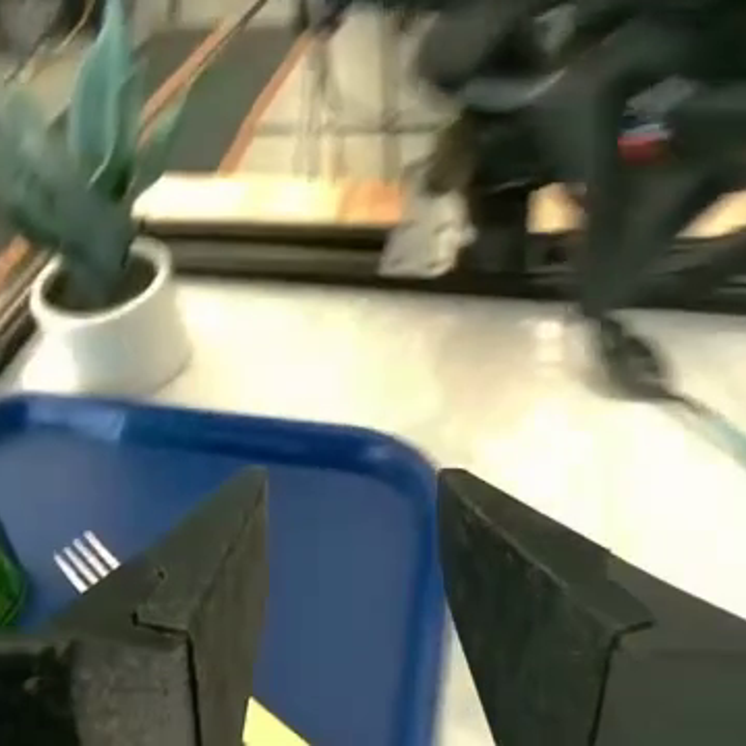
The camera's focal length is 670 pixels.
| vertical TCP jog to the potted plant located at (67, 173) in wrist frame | up by 3.5 cm |
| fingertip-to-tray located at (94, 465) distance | 35.0 cm |
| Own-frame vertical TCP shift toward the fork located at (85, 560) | down |
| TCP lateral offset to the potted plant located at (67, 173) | left by 14.5 cm |
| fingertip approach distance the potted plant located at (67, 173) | 31.8 cm |
